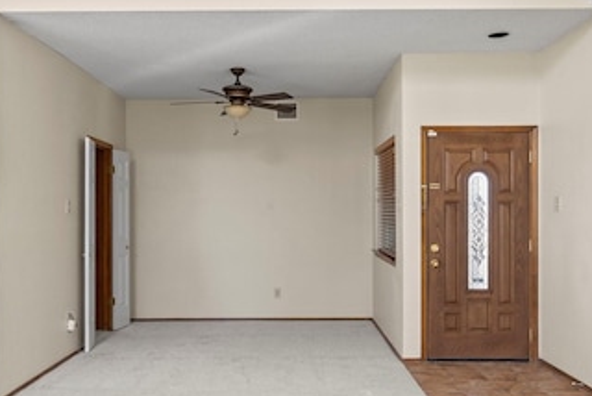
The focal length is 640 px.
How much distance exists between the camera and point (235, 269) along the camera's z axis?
7.72 metres

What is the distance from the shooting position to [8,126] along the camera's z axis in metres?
4.46

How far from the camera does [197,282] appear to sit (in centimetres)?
770

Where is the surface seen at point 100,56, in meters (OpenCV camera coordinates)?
(-1.64, -1.18, 5.45)

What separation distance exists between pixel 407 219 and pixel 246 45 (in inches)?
78.3

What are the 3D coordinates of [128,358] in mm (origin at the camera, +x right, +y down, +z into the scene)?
(-1476, 1414, 5611)

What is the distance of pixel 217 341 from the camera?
636cm

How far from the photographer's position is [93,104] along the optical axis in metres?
6.35

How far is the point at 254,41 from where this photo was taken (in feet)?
16.5

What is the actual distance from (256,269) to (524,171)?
3.42 metres

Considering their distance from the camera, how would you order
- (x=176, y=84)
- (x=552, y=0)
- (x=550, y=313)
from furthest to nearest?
(x=176, y=84) > (x=550, y=313) > (x=552, y=0)

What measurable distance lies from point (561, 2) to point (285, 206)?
4.14 m

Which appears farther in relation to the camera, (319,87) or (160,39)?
(319,87)

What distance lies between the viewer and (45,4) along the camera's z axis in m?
4.25

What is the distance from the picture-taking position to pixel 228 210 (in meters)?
7.73

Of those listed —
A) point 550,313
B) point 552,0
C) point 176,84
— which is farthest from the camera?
point 176,84

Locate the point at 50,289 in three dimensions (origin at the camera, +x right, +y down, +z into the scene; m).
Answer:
(-1.98, 0.74, 5.17)

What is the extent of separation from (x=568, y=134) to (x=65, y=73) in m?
4.14

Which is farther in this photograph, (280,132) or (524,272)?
(280,132)

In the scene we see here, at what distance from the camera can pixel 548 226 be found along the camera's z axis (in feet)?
17.6

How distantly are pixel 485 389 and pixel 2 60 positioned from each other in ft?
13.3

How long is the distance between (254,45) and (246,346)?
110 inches
